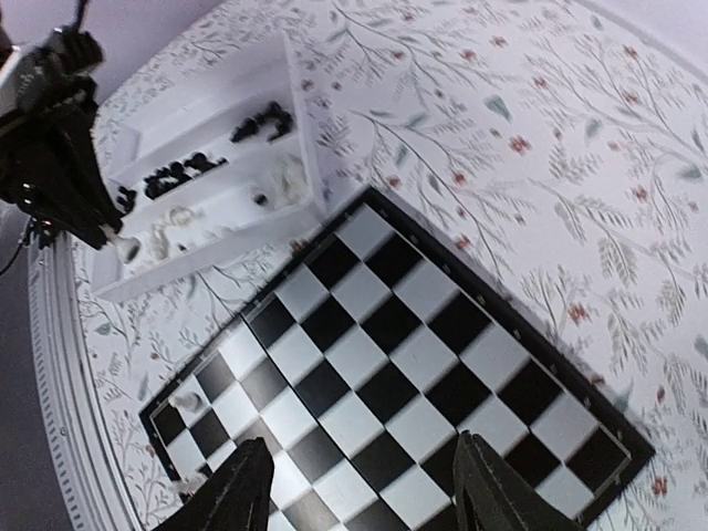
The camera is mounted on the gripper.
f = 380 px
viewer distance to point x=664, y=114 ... 24.4 cm
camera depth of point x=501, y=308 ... 22.4 cm
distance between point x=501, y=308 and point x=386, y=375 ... 8.4 cm
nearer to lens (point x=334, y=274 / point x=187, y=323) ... point x=334, y=274
